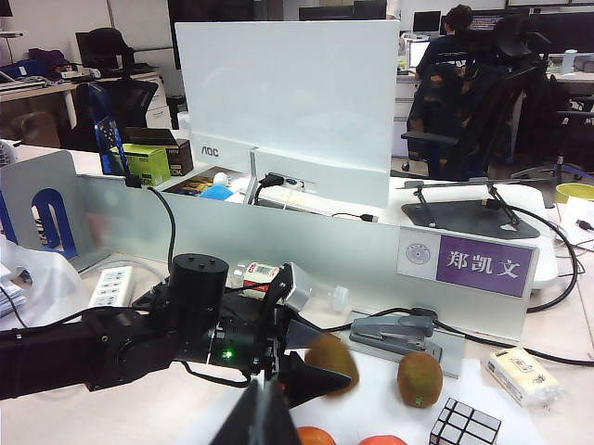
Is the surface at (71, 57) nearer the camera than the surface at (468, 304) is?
no
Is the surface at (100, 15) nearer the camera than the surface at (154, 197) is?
no
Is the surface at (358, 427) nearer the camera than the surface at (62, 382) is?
no
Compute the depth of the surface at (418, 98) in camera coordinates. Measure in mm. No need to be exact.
3049
